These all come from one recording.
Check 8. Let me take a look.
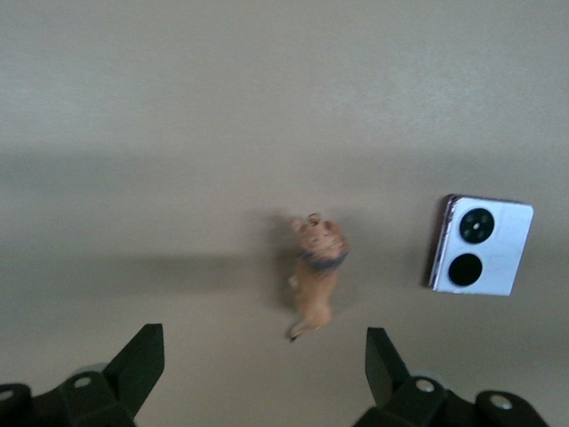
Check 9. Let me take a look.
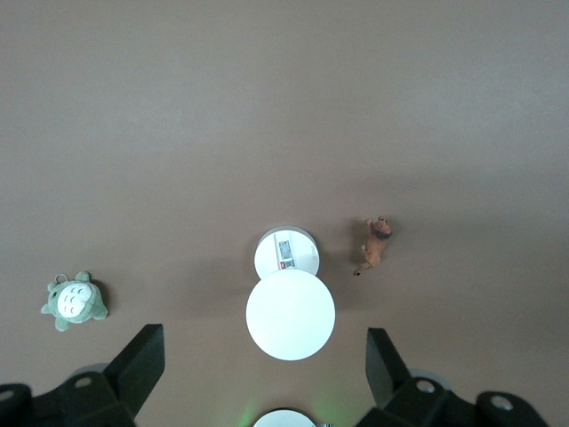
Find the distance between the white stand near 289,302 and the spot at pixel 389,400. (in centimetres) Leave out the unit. 35.8
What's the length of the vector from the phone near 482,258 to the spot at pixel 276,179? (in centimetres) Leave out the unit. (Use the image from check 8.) 19.1
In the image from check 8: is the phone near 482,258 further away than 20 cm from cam Yes.
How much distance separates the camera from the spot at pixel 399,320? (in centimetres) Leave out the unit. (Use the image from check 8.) 31.9
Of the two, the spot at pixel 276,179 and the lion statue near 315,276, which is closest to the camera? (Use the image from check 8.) lion statue near 315,276
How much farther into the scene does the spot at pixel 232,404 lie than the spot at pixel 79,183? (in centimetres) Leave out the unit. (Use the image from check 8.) 5.8
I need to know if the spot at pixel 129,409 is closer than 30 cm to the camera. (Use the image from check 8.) Yes.
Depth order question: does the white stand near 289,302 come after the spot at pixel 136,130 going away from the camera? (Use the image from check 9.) No.
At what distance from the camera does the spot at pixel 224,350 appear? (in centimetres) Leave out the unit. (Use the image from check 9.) 69.8
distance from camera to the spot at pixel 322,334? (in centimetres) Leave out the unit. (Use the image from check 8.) 31.4
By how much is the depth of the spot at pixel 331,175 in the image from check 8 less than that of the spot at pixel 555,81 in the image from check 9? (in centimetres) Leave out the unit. 31.5
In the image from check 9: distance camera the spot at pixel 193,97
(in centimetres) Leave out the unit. 59.9
